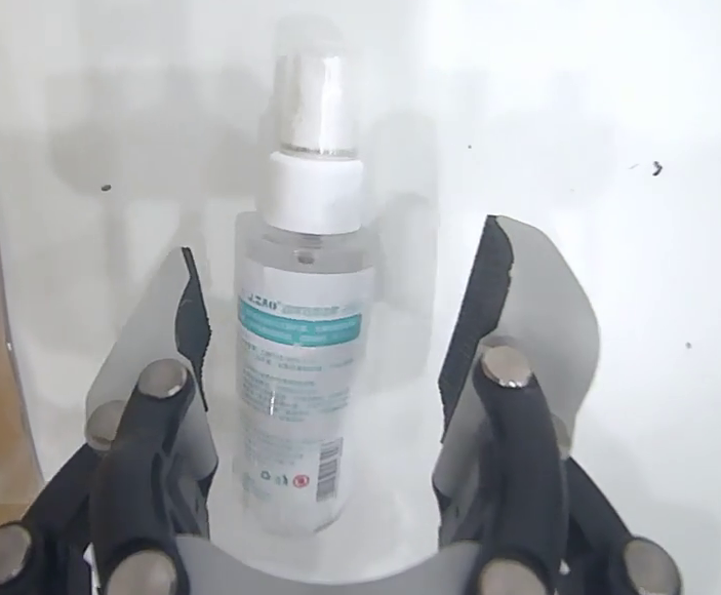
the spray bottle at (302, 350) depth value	12.6 centimetres
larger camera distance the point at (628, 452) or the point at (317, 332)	The point at (628, 452)
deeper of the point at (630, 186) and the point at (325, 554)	The point at (325, 554)
